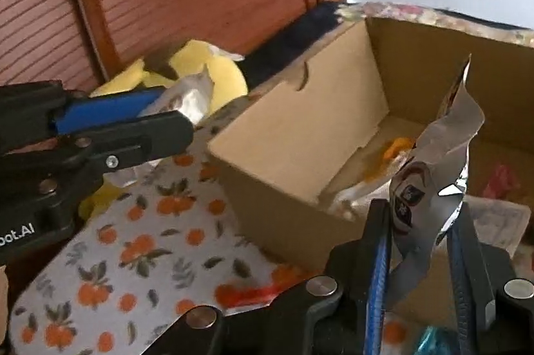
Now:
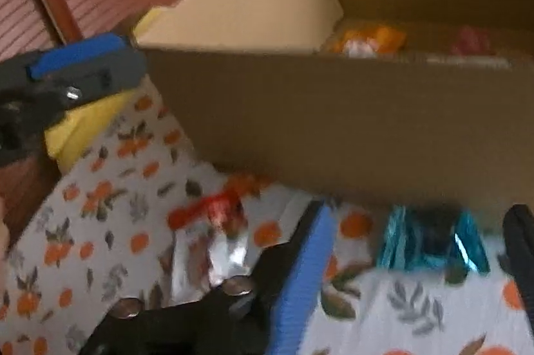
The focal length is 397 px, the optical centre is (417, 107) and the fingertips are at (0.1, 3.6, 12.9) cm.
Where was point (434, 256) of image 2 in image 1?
out of view
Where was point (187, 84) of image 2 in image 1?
[250, 196]
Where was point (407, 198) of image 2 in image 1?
[438, 319]
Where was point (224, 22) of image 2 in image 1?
[287, 125]
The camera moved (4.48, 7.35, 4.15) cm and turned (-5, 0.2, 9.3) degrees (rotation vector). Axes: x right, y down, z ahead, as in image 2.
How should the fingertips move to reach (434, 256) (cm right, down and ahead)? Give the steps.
In image 1: out of view, so can't triangulate
Depth by eye ≈ 20.1 cm
Right of the camera ≈ 0.9 cm
Down from the camera ≈ 8.0 cm
From the fingertips = (right, down, depth) - fingertips = (0.9, 8.0, 20.1) - (0.1, 3.6, 12.9) = (0.8, 4.4, 7.2) cm
Between the fingers? no
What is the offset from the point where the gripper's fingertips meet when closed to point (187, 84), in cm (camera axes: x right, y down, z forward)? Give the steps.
In image 1: (250, 196)
Lens distortion: too large to triangulate
Depth by eye ≈ 21.4 cm
Right of the camera ≈ -14.1 cm
Down from the camera ≈ -1.4 cm
From the fingertips = (right, down, depth) - fingertips = (-14.1, -1.4, 21.4) - (0.1, 3.6, 12.9) = (-14.2, -5.0, 8.5) cm
Between the fingers? no
